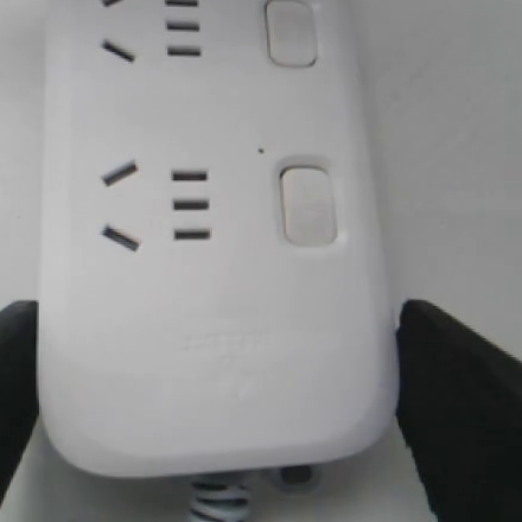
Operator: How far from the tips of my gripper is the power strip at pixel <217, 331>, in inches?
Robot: 0.4 inches.
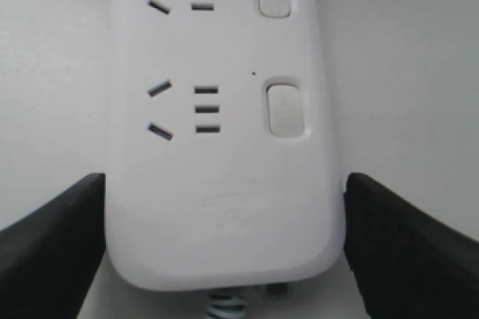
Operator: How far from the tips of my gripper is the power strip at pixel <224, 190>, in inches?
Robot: 0.4 inches.
